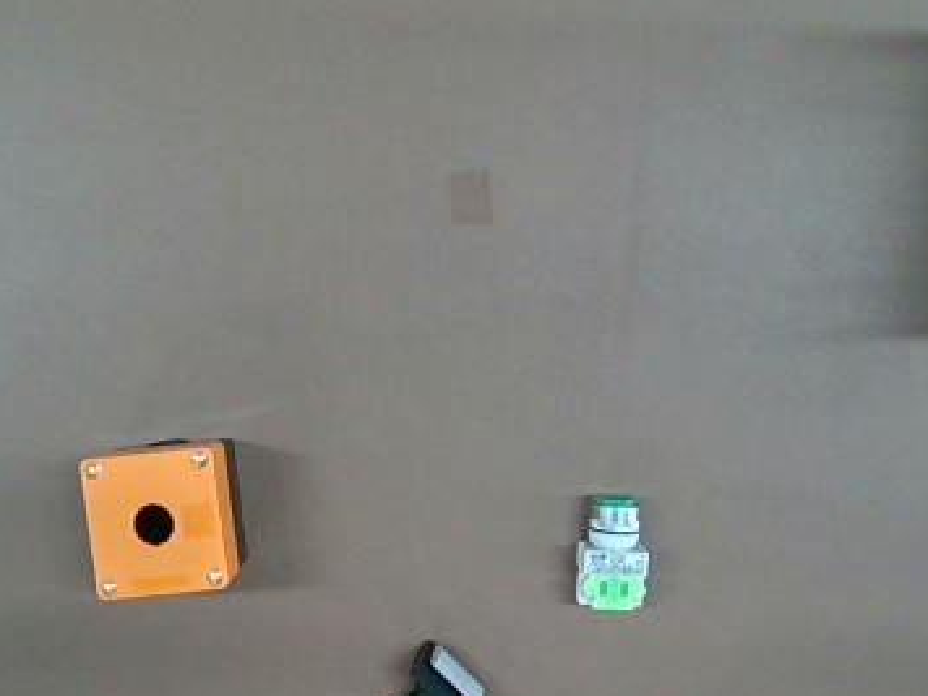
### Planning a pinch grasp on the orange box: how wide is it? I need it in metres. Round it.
0.08

